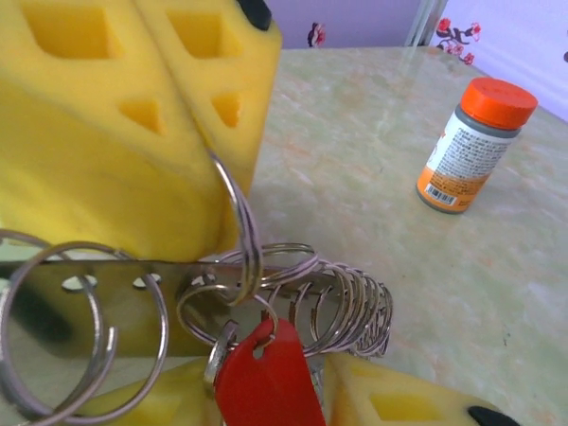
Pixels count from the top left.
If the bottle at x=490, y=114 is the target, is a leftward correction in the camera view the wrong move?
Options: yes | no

yes

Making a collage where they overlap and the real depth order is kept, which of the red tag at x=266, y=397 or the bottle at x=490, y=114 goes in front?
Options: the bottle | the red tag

the red tag

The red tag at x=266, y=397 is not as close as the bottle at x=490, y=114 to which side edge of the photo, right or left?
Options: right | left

right

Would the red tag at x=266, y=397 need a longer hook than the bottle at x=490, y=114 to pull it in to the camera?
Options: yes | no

no

